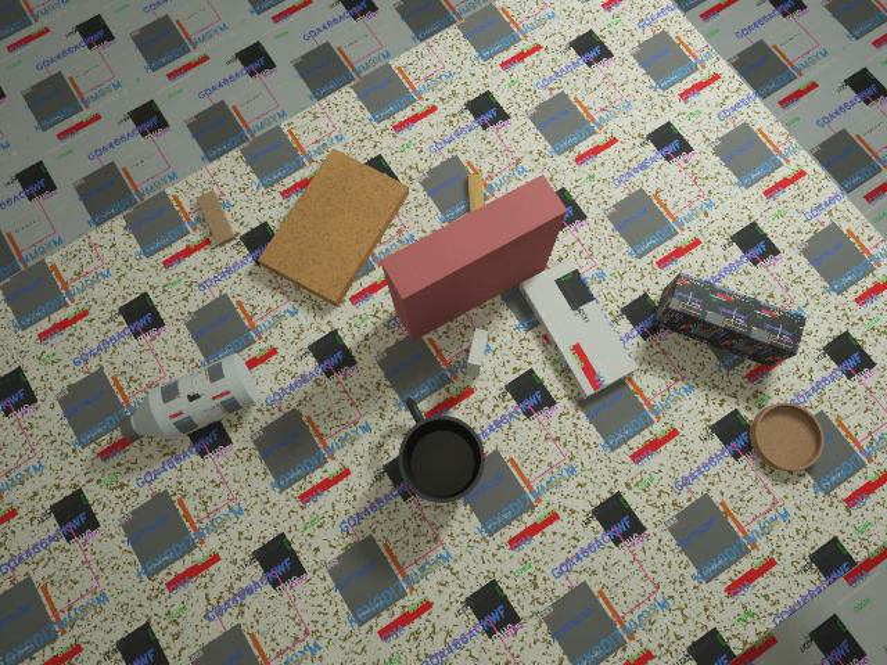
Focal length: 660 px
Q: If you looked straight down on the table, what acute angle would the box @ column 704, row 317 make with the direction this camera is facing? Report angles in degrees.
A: 65 degrees
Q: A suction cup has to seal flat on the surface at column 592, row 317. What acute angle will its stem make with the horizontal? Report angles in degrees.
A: 90 degrees
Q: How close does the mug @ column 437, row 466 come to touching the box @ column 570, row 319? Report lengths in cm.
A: 14.0 cm
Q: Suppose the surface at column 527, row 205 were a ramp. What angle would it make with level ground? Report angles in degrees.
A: 0 degrees
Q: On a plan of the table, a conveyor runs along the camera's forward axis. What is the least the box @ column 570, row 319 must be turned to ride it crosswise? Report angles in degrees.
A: 62 degrees
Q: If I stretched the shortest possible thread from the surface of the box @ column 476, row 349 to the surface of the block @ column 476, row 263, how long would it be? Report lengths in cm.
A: 3.8 cm
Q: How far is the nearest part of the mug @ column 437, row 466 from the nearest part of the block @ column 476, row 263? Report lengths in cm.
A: 7.6 cm
